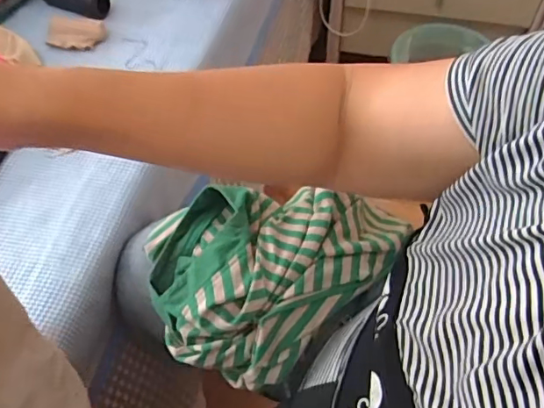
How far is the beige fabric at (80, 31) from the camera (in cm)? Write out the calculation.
Edge pixels: (47, 30), (106, 38)
Actual size ~ 8.5 cm
Size in the image = sqrt((106 - 47)**2 + (38 - 30)**2) = 60 px
Focal length ~ 510 px
Distance from the camera = focal length * actual size / size in the image = 510 * 8.5 / 60 = 72.2 cm
